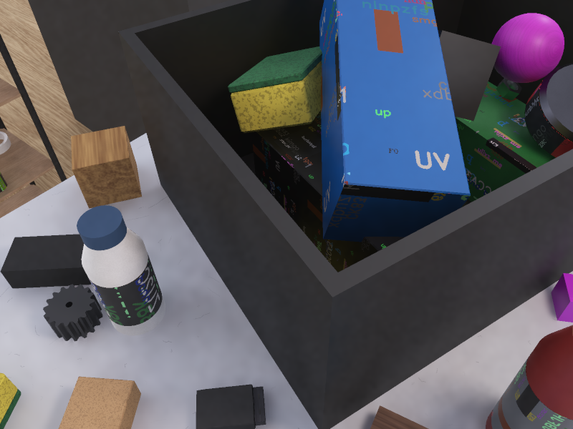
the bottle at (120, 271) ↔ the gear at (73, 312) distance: 0.079 metres
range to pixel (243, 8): 0.444 metres
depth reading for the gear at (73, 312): 0.401 metres
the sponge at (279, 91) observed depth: 0.380 metres
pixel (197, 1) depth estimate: 1.104 metres
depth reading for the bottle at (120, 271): 0.355 metres
